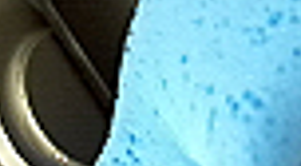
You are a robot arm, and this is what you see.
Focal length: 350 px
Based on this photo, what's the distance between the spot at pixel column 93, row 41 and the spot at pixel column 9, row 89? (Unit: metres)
0.057 meters
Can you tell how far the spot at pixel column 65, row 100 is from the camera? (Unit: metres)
0.216 meters
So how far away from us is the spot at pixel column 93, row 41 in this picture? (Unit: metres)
0.229 meters
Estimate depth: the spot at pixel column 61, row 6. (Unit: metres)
0.230 meters
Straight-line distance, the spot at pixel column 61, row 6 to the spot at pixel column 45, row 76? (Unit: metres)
0.049 meters
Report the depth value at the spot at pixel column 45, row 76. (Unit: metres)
0.216 meters
